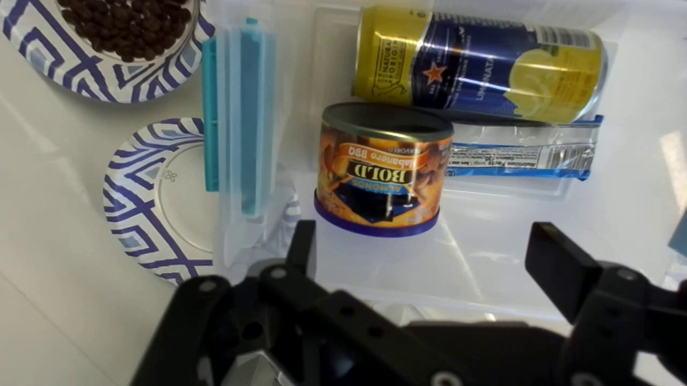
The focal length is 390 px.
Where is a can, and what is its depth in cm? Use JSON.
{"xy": [385, 141], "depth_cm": 20.9}
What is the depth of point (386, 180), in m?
0.22
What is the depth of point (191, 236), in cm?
32.2
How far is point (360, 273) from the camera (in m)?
0.35
